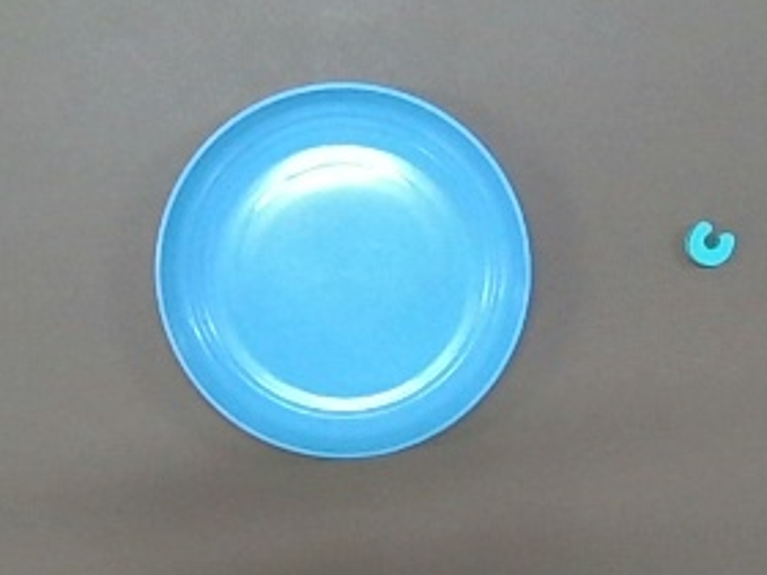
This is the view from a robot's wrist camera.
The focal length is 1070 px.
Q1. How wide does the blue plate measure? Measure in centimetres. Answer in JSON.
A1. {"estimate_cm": 19.7}

